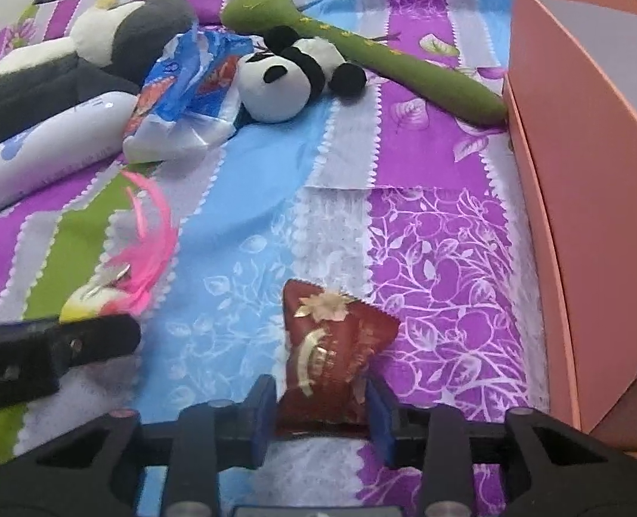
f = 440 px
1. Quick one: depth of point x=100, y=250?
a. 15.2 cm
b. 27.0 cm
b
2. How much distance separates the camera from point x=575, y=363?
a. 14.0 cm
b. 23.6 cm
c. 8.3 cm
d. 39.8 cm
a
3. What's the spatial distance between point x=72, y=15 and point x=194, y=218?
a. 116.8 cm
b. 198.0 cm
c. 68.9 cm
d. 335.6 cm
c
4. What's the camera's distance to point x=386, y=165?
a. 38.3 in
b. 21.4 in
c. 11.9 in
c
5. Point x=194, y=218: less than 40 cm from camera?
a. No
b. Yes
b
